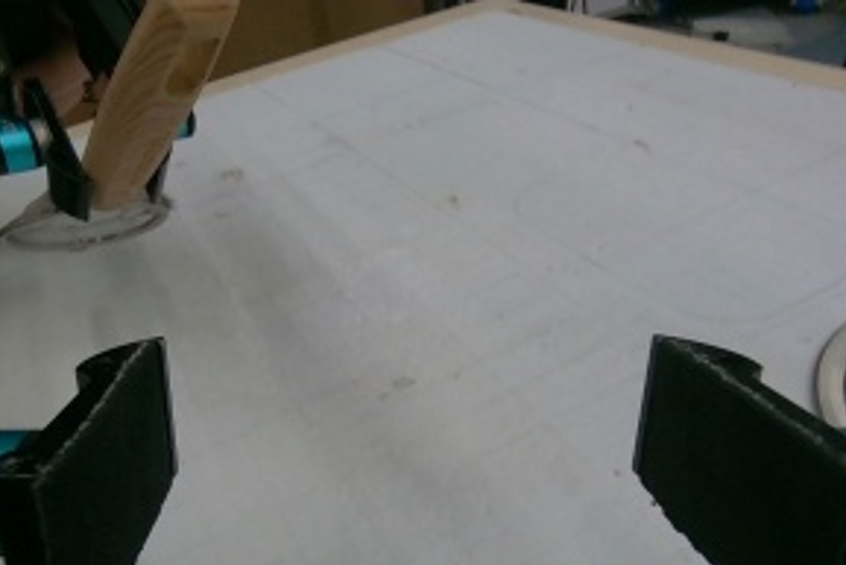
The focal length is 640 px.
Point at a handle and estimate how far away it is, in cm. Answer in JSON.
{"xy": [147, 133], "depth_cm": 16.7}
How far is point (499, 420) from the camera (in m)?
0.227
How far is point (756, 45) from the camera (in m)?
2.127
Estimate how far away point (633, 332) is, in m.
0.250
